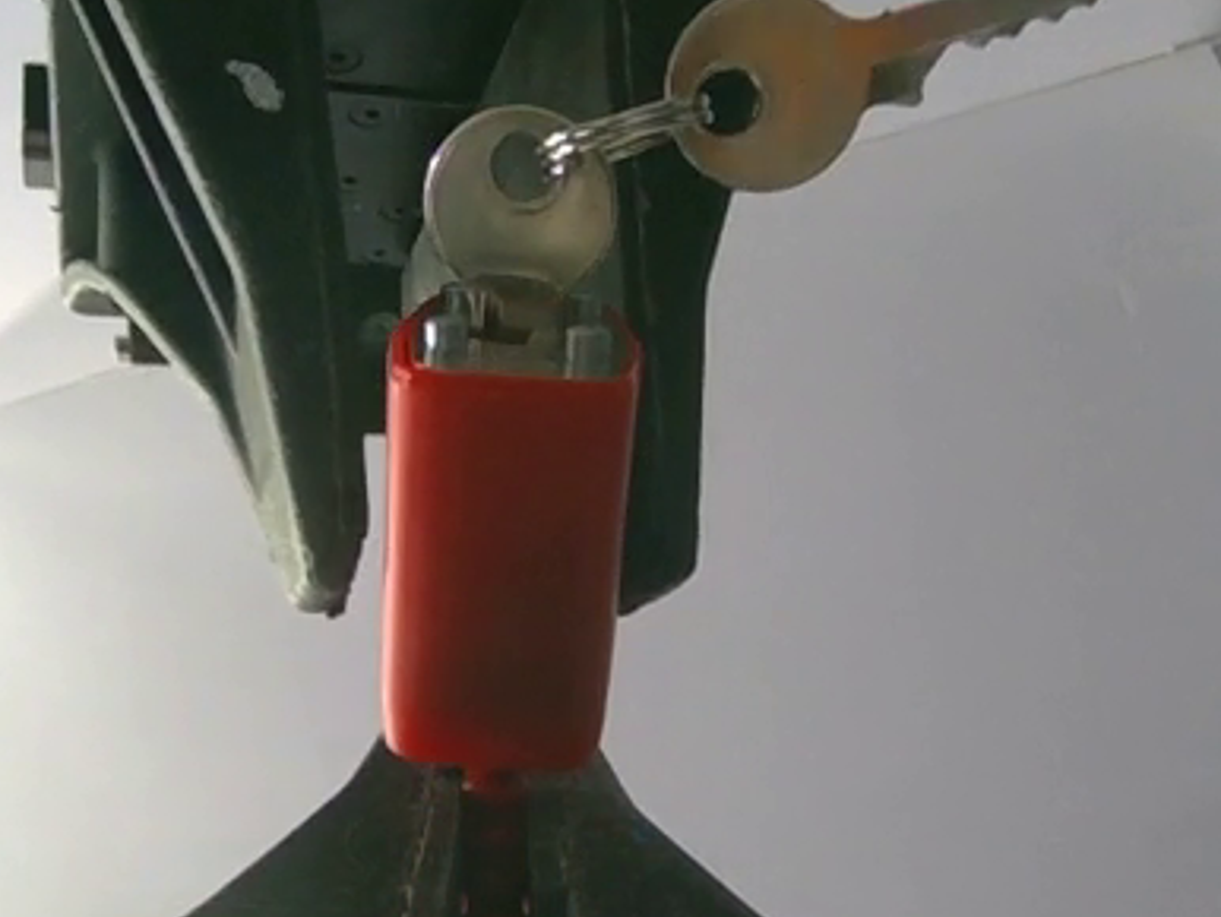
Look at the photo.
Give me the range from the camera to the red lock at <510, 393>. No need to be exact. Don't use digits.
Ten centimetres
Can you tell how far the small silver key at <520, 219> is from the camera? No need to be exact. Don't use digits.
Ten centimetres
